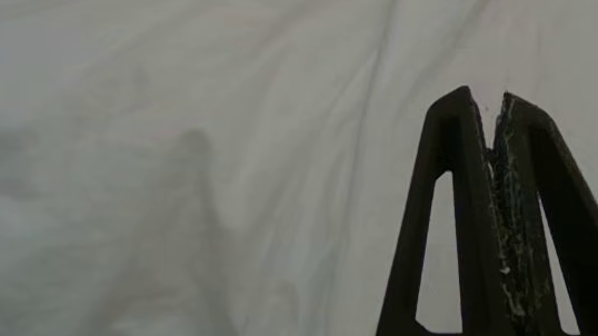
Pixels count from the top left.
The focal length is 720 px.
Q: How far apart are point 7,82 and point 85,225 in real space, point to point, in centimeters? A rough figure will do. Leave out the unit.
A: 10
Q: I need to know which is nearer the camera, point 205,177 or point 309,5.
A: point 205,177
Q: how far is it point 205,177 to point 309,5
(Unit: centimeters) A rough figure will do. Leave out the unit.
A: 13
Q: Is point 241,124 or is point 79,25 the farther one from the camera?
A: point 79,25
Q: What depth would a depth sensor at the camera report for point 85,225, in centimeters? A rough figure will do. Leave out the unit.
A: 41
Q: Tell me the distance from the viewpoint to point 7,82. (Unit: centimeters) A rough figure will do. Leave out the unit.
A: 45
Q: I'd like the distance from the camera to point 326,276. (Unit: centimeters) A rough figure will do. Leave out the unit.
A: 35
